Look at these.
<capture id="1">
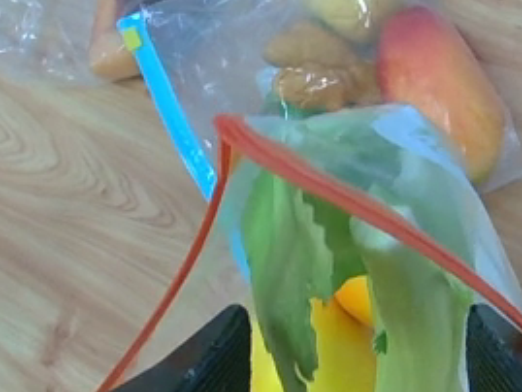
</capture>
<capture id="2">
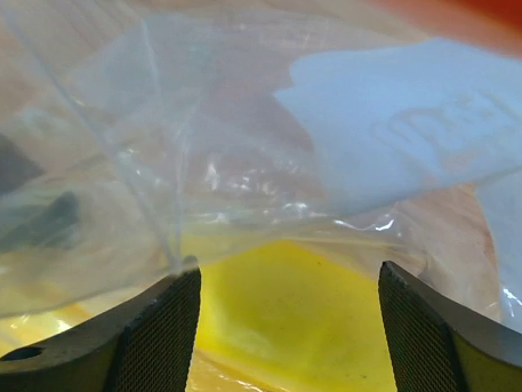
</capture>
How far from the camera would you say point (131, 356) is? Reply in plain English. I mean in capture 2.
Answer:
About 3.5 in.
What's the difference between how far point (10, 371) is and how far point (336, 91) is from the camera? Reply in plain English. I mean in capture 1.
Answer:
It's 2.7 in farther away.
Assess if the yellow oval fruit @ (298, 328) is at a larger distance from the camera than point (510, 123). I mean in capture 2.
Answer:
No.
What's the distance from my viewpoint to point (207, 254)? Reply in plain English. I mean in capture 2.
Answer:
It's roughly 8.8 in from the lens.
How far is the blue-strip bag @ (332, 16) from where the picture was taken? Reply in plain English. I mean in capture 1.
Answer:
Its depth is about 16.9 in.
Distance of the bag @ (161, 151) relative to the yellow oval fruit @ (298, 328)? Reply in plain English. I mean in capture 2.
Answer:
Roughly 4.4 in in a straight line.
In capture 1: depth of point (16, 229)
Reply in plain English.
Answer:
Estimated at 20.4 in.
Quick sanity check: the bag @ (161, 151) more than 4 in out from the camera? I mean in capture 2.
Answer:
Yes.
